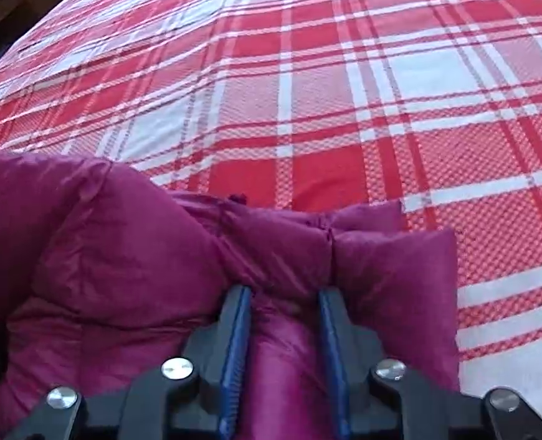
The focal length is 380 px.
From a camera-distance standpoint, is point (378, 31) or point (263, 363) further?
point (378, 31)

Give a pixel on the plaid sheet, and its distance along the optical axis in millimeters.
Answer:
(479, 88), 180 millimeters

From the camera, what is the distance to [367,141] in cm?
17.8

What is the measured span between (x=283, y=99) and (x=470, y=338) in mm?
161

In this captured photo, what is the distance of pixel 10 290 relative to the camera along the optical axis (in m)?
0.113

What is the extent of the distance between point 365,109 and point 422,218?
0.243 ft

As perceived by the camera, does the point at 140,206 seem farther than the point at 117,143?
No

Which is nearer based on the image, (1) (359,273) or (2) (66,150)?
(1) (359,273)

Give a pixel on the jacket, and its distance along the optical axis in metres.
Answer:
(74,244), 0.113 metres

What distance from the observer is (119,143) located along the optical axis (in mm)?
238

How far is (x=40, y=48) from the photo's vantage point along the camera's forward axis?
1.560 ft

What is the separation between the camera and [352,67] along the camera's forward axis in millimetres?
217

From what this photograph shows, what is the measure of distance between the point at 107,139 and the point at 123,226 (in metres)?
0.157

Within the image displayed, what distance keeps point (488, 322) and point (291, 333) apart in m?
0.069

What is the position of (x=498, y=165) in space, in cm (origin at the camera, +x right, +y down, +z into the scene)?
(10.2, -2.3, 14.9)

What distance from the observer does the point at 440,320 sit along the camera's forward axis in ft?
0.345

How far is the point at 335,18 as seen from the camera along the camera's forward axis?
0.260 m

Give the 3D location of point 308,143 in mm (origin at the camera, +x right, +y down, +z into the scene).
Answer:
(19, -38, 188)

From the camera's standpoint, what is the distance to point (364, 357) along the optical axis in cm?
8.5
